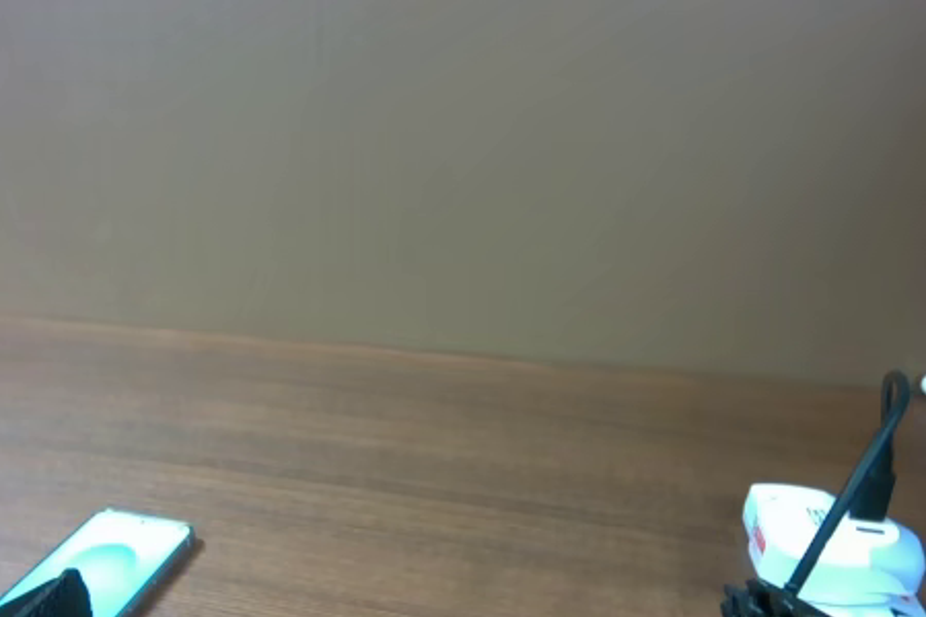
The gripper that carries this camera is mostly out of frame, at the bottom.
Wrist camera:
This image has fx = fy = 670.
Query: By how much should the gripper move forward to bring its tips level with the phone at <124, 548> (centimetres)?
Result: Around 22.5 centimetres
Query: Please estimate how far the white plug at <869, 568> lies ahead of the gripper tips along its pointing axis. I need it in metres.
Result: Around 0.167 metres
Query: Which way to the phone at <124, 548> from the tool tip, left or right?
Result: Left
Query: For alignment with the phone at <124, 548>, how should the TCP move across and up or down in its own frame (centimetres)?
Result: Left 16.4 centimetres, down 17.6 centimetres
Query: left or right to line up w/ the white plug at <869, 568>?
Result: Right
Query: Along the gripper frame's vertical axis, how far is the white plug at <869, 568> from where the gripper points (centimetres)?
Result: Down 13.8 centimetres
